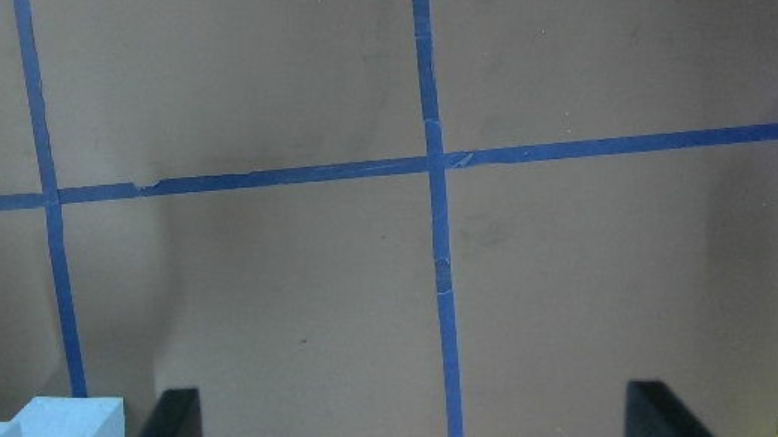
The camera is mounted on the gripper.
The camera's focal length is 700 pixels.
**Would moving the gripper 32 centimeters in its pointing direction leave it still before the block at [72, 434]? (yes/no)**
No.

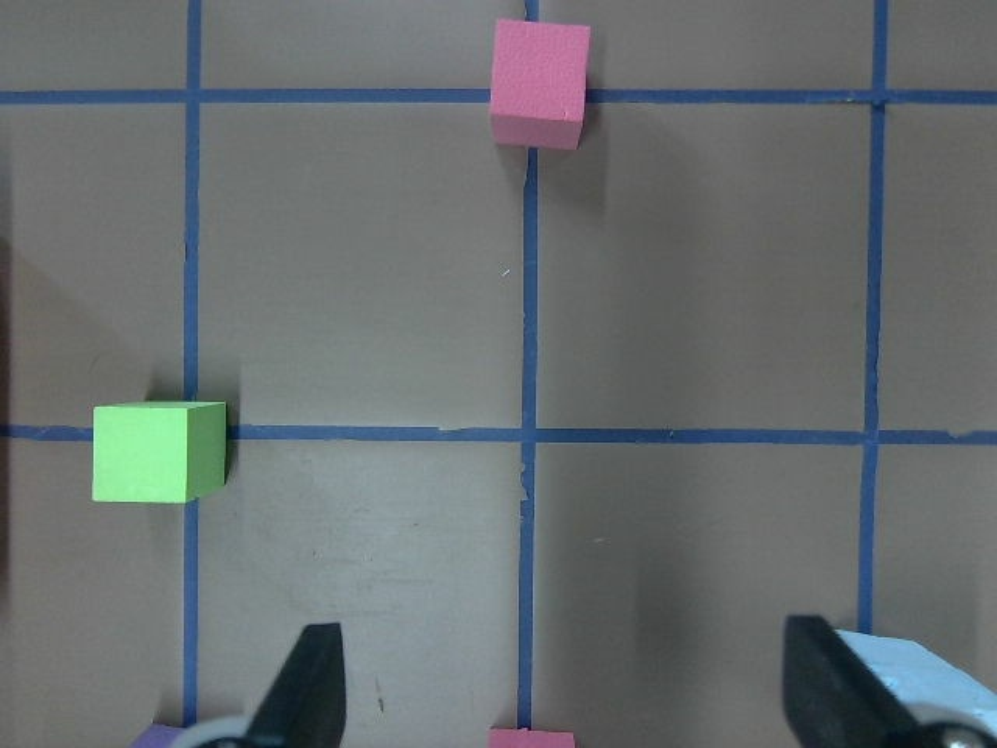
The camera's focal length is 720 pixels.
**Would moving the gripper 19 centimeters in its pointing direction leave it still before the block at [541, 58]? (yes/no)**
Yes.

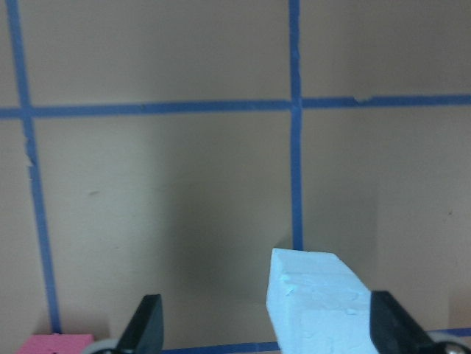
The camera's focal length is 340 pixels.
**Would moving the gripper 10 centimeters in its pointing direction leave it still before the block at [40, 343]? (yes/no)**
Yes.

